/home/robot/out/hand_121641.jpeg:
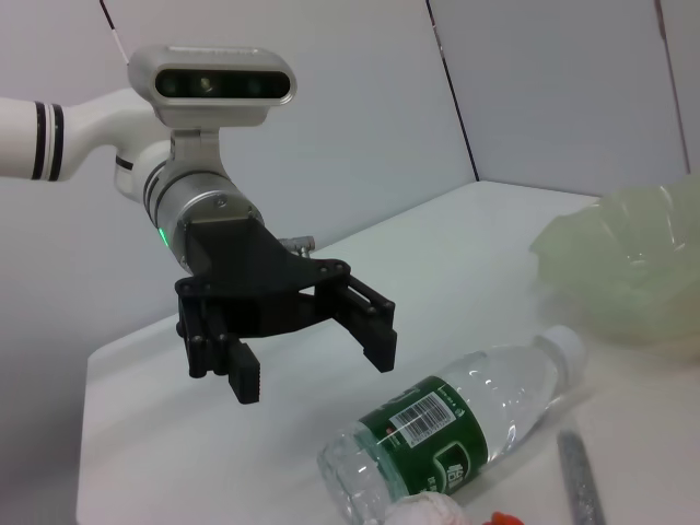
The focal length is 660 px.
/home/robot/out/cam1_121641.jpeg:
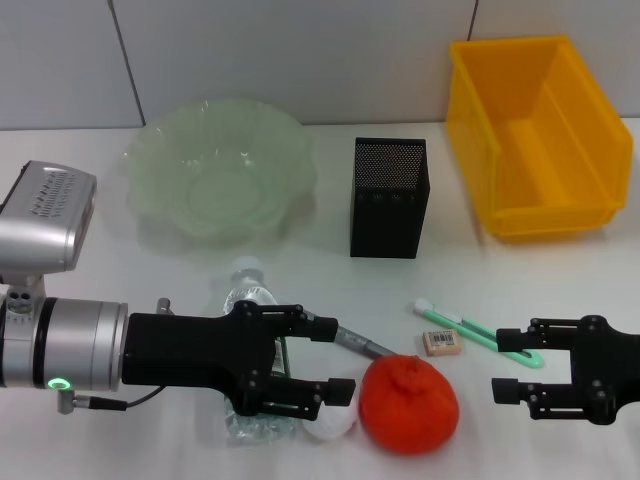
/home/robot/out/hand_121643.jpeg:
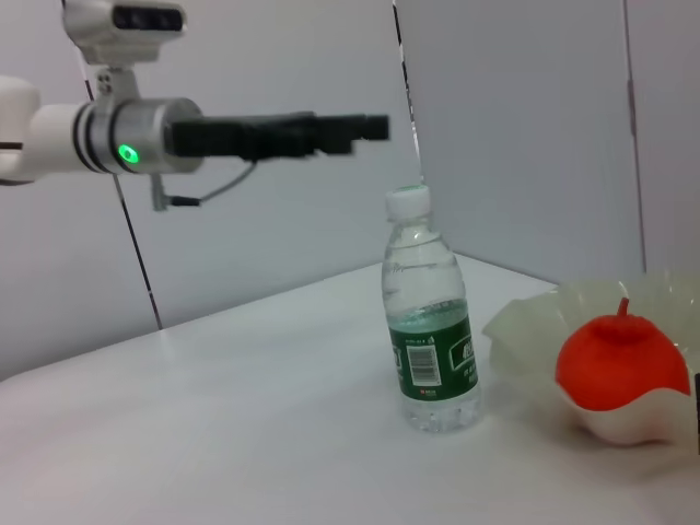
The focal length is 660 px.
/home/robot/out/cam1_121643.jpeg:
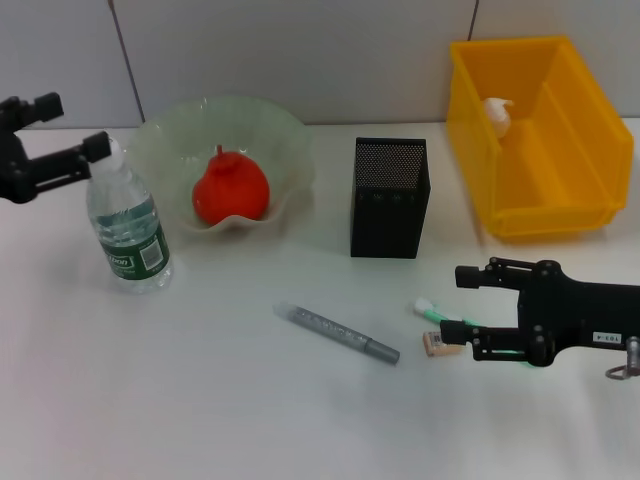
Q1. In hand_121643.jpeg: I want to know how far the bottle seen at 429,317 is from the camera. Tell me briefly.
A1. It's roughly 46.1 cm from the lens.

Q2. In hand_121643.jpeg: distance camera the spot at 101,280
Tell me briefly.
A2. I'd estimate 82.3 cm.

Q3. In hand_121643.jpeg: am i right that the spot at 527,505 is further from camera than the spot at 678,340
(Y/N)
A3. N

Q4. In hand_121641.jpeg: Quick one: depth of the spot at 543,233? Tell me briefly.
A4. Maybe 55.2 cm.

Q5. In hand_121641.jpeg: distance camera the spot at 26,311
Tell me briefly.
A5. Approximately 83.4 cm.

